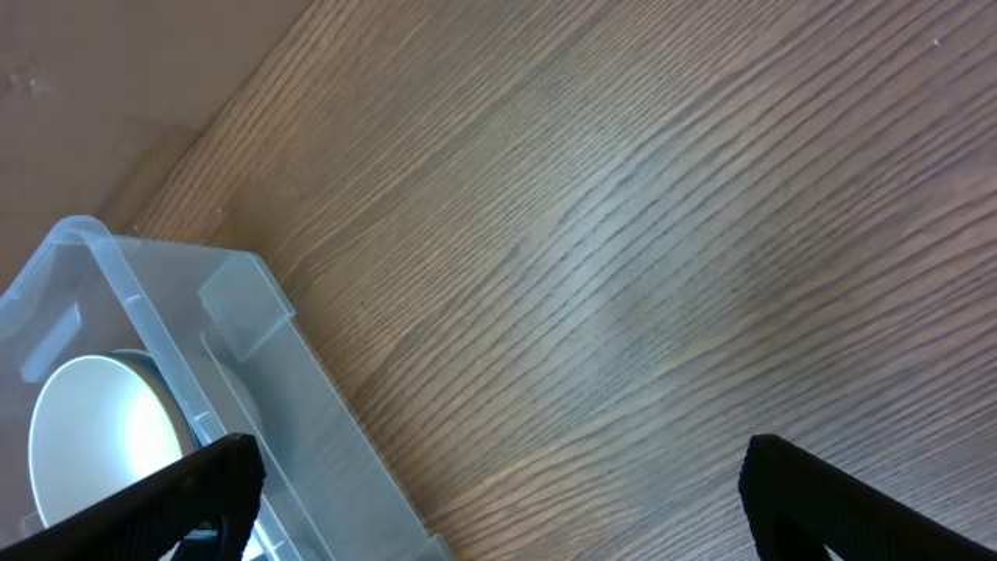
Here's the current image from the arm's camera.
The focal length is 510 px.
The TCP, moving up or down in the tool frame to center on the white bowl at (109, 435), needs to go 0.200 m down.
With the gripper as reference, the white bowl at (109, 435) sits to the left.
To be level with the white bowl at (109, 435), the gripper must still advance 0.228 m.
